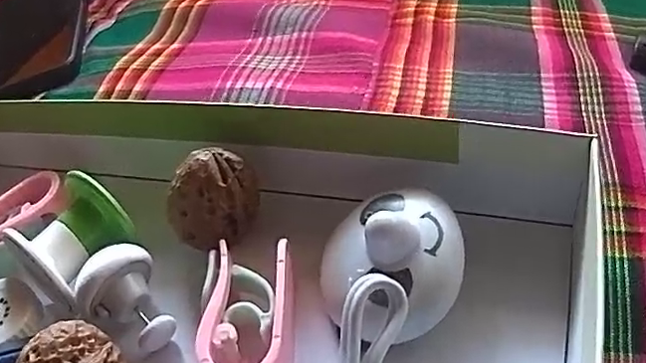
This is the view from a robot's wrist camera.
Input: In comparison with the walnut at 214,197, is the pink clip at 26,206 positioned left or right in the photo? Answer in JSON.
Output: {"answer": "left"}
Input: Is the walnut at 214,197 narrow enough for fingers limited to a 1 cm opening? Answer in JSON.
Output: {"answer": false}
